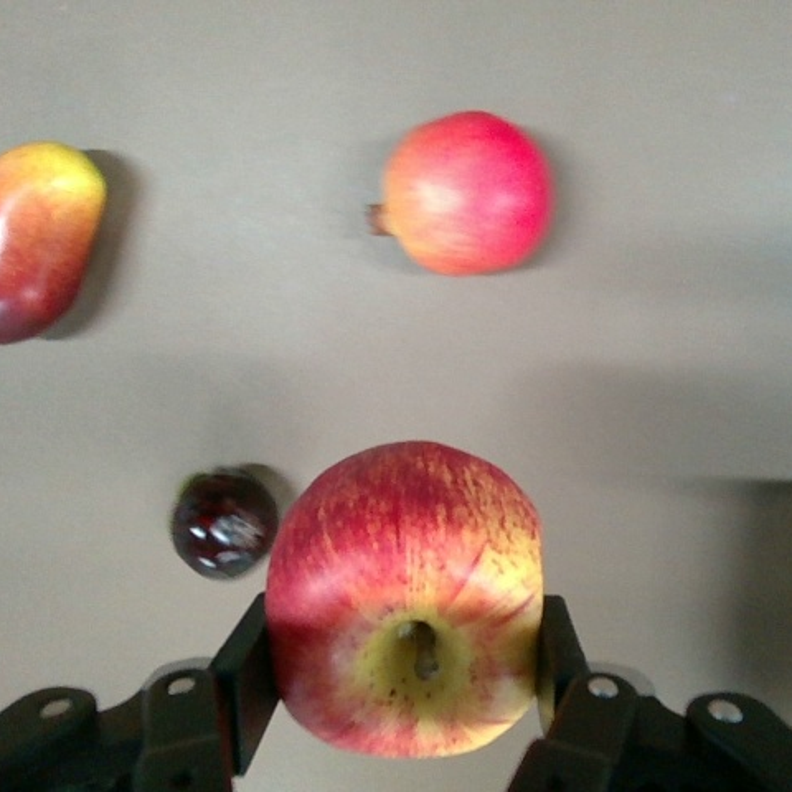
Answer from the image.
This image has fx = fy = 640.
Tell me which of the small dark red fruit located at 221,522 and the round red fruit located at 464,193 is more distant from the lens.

small dark red fruit

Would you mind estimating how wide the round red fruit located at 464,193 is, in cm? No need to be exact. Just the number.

8

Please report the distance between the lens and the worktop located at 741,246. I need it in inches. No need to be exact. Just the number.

13

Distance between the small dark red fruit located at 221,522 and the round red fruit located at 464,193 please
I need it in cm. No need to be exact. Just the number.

22

